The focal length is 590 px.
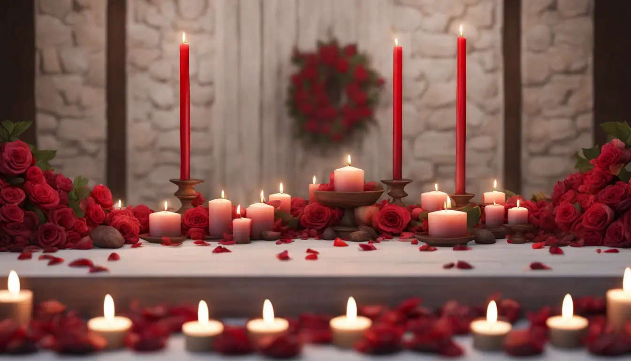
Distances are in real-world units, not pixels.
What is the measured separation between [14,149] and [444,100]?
291cm

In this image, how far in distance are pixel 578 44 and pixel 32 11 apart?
3.47 meters

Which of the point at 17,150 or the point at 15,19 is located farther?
the point at 15,19

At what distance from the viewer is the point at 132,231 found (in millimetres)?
1483

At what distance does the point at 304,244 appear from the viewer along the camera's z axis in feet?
4.87

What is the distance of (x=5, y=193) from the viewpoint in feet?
4.41

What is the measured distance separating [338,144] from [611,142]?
95.1 inches

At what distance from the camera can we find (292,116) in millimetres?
3807

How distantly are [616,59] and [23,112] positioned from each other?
3.71 metres

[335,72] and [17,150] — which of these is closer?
[17,150]

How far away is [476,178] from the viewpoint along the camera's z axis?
3795 mm

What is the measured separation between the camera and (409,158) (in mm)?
3801

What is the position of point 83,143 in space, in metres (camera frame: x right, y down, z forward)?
(-1.49, -0.24, 3.79)

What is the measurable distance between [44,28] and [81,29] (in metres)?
0.23

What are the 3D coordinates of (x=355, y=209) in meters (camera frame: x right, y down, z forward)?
(0.11, 0.08, 1.59)

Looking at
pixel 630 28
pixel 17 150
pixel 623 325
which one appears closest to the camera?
pixel 623 325

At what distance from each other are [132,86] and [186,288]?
299cm

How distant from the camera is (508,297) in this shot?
1.10 meters

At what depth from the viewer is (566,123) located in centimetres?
374

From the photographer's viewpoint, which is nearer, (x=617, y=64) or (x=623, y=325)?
(x=623, y=325)

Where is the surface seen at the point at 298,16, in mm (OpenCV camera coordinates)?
(-108, -1060, 3797)

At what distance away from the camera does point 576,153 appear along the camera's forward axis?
1612 millimetres

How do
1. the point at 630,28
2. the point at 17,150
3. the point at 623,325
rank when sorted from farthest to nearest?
the point at 630,28 → the point at 17,150 → the point at 623,325
